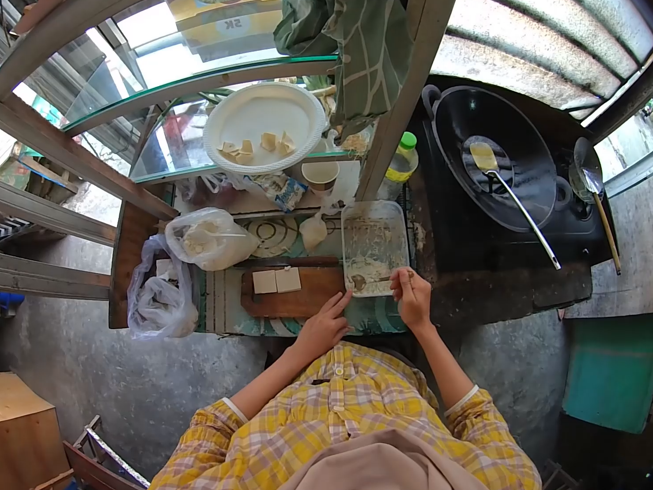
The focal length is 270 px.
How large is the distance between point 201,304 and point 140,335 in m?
0.178

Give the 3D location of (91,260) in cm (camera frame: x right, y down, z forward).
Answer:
(-160.8, 10.7, 134.9)

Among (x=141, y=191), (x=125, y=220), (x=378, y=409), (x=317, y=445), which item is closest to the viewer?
(x=317, y=445)

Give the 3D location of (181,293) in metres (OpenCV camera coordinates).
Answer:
(-0.303, 0.103, 0.508)

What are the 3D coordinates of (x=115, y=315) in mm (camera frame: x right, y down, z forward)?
(-441, 150, 432)

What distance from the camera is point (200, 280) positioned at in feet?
1.947

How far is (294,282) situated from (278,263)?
57mm

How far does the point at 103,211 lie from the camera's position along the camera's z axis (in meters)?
1.415

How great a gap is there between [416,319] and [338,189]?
33.9 cm

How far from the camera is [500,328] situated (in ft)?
4.533

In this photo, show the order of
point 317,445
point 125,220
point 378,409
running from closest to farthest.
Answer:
point 317,445 < point 378,409 < point 125,220

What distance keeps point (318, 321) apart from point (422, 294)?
0.186 metres

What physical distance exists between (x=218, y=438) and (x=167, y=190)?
0.633 meters

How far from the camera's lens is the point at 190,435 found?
0.263 metres

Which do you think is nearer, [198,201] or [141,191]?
[141,191]

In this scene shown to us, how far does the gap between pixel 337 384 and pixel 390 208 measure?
39.4 centimetres

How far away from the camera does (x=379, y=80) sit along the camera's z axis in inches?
6.94

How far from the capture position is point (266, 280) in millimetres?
590

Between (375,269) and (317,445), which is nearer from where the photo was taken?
(317,445)

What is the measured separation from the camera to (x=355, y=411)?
0.862 ft

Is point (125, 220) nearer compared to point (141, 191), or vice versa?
point (141, 191)

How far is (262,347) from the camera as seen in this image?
1257 mm

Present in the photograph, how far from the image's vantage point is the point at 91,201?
142.4 cm
